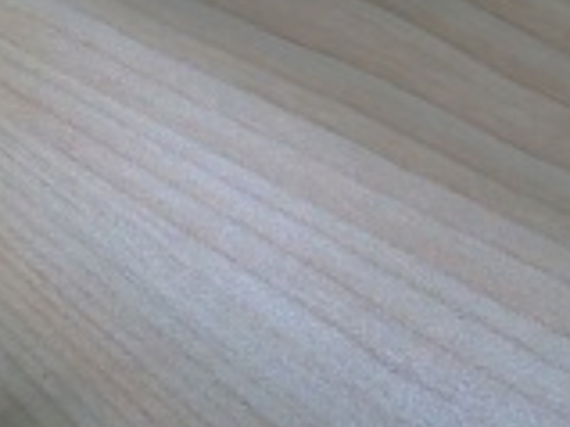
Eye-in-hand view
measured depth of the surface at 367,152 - 15 centimetres
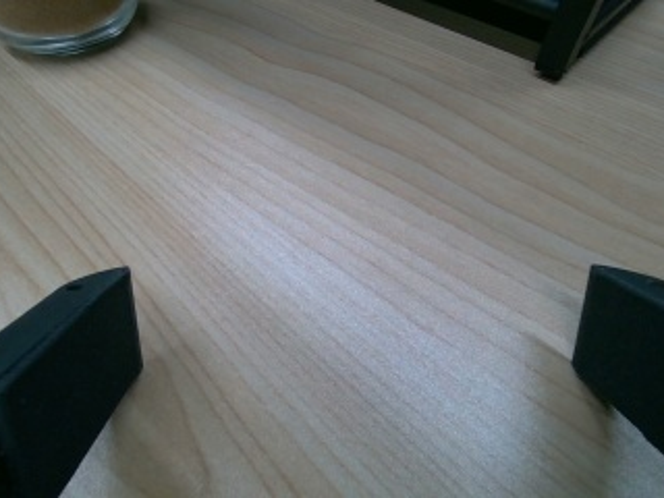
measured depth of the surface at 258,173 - 16 centimetres
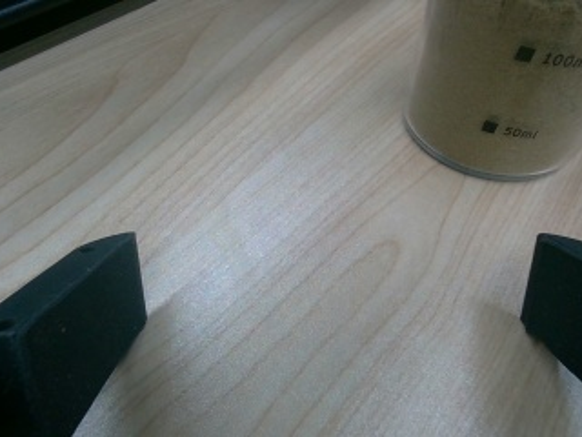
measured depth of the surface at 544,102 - 13 centimetres
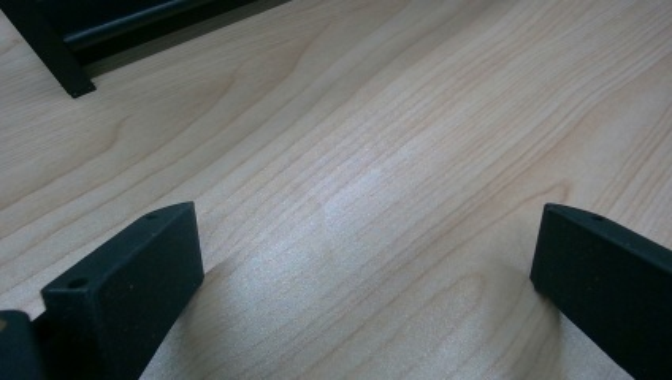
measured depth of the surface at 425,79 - 19 centimetres
